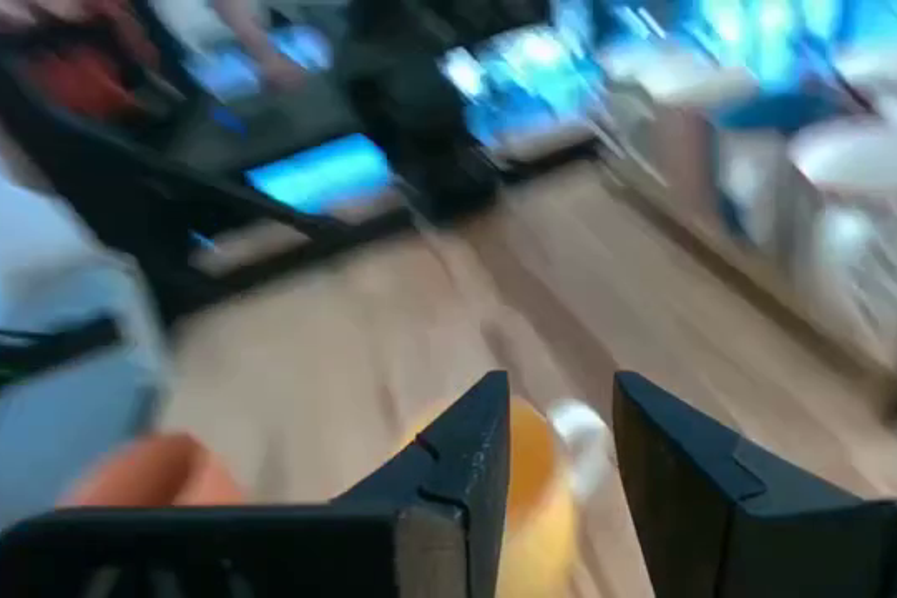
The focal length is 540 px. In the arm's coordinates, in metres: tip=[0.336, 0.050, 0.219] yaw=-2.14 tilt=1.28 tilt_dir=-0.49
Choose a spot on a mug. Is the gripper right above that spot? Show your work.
Mug: at (889, 168)
Where the gripper would land: below the image
Gap right in the image ≈ 0.172 m
Gap up in the image ≈ 0.191 m
Image right, in the arm's axes = (cos(yaw), sin(yaw)) = (cos(-2.14), sin(-2.14)) = (-0.539, -0.842)
Image up, in the arm's axes = (-sin(yaw), cos(yaw)) = (0.842, -0.539)
Move = gap right × image right + gap up × image up = 0.172 × (-0.539, -0.842) + 0.191 × (0.842, -0.539) = (0.068, -0.248) m
Target = tip + move = (0.336, 0.050) + (0.068, -0.248) = (0.404, -0.198) m
Length of the move = √(0.068² + (-0.248)²) = 0.257 m
Lined up (within 0.02 m)? 0.257 ≥ 0.02, so no
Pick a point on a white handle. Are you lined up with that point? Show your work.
White handle: at (578, 424)
Where the gripper would land: below the image
Gap right in the image ≈ -0.015 m
Gap up in the image ≈ 0.115 m
Image right, in the arm's axes = (cos(yaw), sin(yaw)) = (cos(-2.14), sin(-2.14)) = (-0.539, -0.842)
Image up, in the arm's axes = (-sin(yaw), cos(yaw)) = (0.842, -0.539)
Move = gap right × image right + gap up × image up = -0.015 × (-0.539, -0.842) + 0.115 × (0.842, -0.539) = (0.105, -0.049) m
Target = tip + move = (0.336, 0.050) + (0.105, -0.049) = (0.441, 0.001) m
Length of the move = √(0.105² + (-0.049)²) = 0.116 m
Lined up (within 0.02 m)? 0.116 ≥ 0.02, so no
